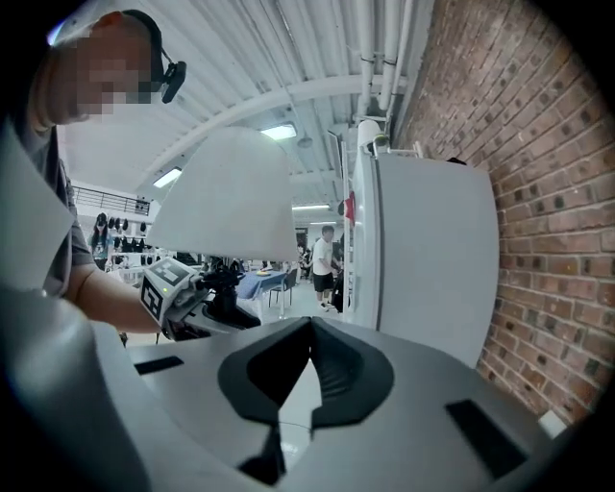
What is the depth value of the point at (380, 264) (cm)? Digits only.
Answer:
40.0
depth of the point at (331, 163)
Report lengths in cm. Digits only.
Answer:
266.4
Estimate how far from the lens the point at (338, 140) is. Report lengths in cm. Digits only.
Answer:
162.0
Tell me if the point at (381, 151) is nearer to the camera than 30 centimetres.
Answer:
no
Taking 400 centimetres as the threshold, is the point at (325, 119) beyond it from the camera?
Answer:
no
